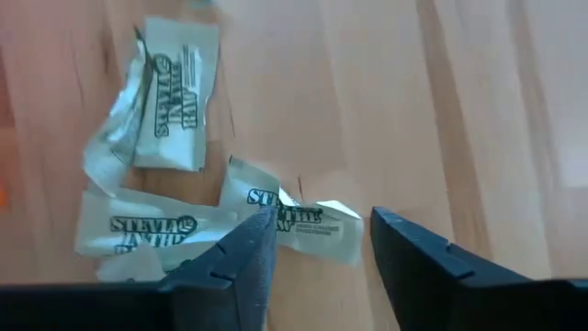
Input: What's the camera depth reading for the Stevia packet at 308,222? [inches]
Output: Somewhere near 5.2 inches.
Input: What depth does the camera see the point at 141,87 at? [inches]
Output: It's about 4.7 inches away.
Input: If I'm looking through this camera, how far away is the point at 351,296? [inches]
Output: 5.3 inches.
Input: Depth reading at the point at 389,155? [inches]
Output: Estimated at 5.4 inches.
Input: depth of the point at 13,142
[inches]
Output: Close to 4.8 inches.
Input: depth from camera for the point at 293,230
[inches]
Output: Maybe 5.2 inches.
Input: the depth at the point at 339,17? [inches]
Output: Looks like 5.3 inches.
